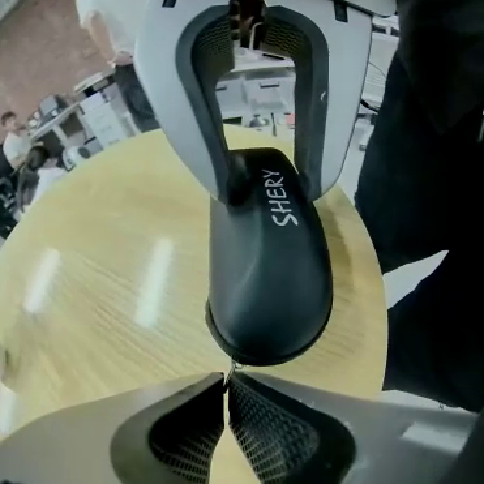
Question: What depth would a depth sensor at the camera report for the case? Round it. Write numbers in words.
Answer: Four inches.

Question: The case less wide than 6 inches? (yes/no)
Answer: Yes.

